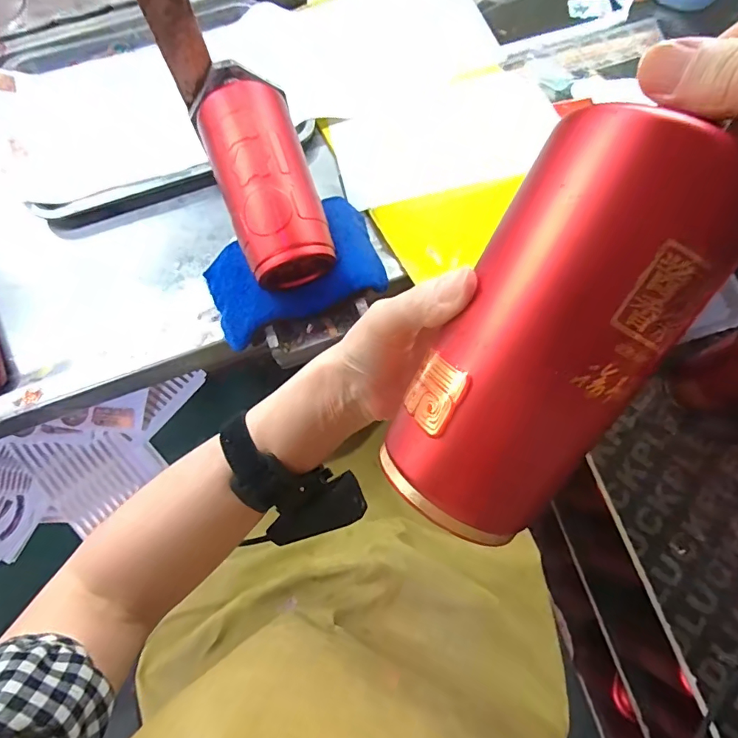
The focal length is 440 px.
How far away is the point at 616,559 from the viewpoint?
71.8cm

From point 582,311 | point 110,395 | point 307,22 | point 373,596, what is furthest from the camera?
point 307,22

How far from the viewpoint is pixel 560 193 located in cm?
16.7

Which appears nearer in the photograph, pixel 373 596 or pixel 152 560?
pixel 152 560

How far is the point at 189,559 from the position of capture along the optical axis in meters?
0.286

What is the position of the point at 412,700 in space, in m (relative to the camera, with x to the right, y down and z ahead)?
(0.021, 0.158, 0.210)

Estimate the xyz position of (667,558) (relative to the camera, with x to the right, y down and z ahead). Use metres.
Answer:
(0.377, 0.239, 0.555)

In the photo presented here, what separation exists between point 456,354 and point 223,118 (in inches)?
12.98

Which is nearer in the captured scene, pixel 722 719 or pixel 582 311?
pixel 582 311

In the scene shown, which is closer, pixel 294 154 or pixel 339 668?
pixel 339 668

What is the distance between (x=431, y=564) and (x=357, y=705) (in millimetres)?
253

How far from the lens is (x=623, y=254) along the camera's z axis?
15.7 centimetres

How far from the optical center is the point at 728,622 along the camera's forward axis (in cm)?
53.9

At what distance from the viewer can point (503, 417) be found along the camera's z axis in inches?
7.10

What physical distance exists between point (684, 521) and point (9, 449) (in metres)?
0.955

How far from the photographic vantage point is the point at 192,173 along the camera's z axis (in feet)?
1.668

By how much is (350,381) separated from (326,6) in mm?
632

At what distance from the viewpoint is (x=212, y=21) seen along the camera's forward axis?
58.2cm

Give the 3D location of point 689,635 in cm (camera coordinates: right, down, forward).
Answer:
(38.8, 32.2, 53.2)

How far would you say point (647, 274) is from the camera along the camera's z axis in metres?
0.144

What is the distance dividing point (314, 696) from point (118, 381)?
0.365m

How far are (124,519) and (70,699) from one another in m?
0.101

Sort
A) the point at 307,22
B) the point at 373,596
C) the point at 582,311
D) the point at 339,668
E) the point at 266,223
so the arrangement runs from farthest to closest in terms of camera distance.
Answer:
the point at 307,22, the point at 266,223, the point at 373,596, the point at 339,668, the point at 582,311
